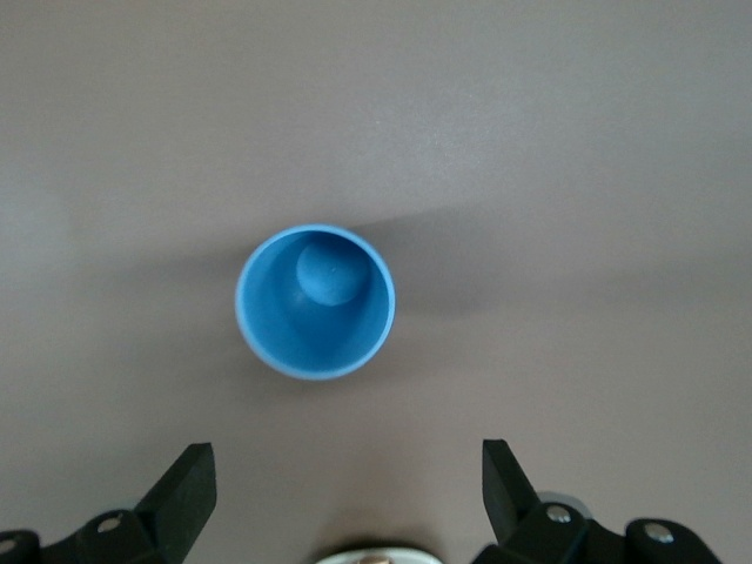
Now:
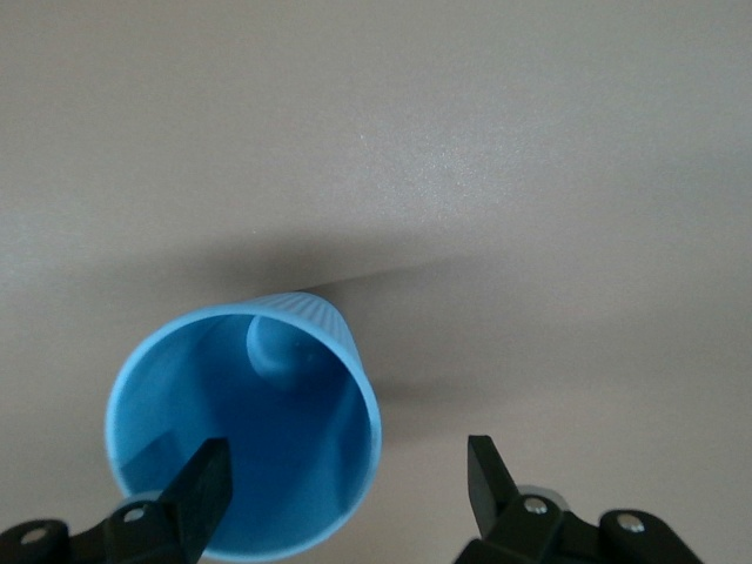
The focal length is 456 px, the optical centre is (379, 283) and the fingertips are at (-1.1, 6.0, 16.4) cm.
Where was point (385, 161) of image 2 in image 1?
[394, 139]
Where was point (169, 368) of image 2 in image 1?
[257, 282]
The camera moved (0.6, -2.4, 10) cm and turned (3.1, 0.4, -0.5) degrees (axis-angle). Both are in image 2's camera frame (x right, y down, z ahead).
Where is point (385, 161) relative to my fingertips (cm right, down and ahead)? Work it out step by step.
Same point in image 1: (394, 139)
Lens distortion: small
Without the rotation = (394, 139) rotated by (-3.1, -0.4, 0.5) degrees = (392, 166)
Parallax in x = 392 − 385 = 7 px, too small to triangulate
Estimated depth ≈ 22.9 cm
Right of the camera = (x − centre x) × depth / focal length = (385 − 379) × 22.9 / 456 = 0.3 cm
Down from the camera = (y − centre y) × depth / focal length = (161 − 283) × 22.9 / 456 = -6.1 cm
From the fingertips = (right, down, depth) − fingertips = (0.3, -6.1, 22.9) − (-1.1, 6.0, 16.4) = (1.4, -12.1, 6.5) cm
Between the fingers? no
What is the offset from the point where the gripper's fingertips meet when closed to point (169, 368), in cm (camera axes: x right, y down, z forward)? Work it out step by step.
Same point in image 1: (257, 282)
Lens distortion: small
Without the rotation = (257, 282) rotated by (-3.1, -0.4, 0.5) degrees = (253, 306)
Parallax in x = 253 − 169 = 84 px
Pixels from centre = 253 − 379 = -126 px
Depth = (focal length × move right − pixels from centre × move ahead) / parallax = (456 × 0.6 − (-126) × 10) / 84 = (273.6 − (-1260)) / 84 = 1533.6 / 84 = 18.3 cm
Right of the camera = (x − centre x) × depth / focal length = (169 − 379) × 18.3 / 456 = -8.4 cm
Down from the camera = (y − centre y) × depth / focal length = (368 − 283) × 18.3 / 456 = 3.4 cm
From the fingertips = (right, down, depth) − fingertips = (-8.4, 3.4, 18.3) − (-1.1, 6.0, 16.4) = (-7.3, -2.6, 1.9) cm
Between the fingers? no
